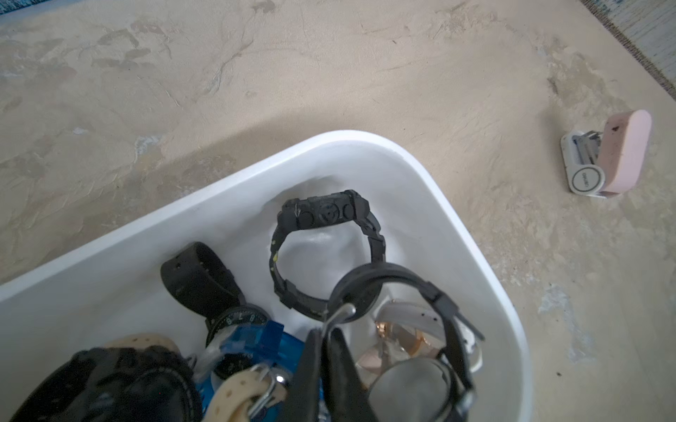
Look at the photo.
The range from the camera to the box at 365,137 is 5.1 inches.
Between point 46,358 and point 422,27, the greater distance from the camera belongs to point 422,27.
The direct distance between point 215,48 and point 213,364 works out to 8.8 inches.
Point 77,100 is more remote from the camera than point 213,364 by 2.4 inches.
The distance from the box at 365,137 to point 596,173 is 8.7 inches.
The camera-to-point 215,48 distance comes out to 8.1 inches.
